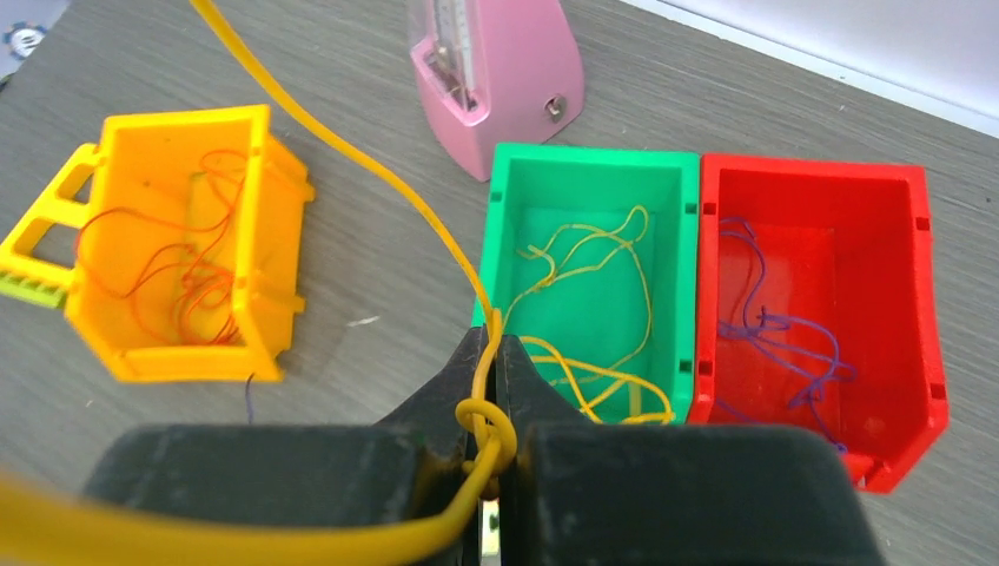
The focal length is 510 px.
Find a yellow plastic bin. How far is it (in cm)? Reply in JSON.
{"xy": [185, 303], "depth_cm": 38.9}
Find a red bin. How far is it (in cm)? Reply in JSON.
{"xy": [834, 217], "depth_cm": 32.9}
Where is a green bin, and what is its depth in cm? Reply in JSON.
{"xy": [560, 185], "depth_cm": 33.4}
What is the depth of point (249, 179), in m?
0.324
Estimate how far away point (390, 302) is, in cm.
37.6
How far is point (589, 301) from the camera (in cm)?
35.7
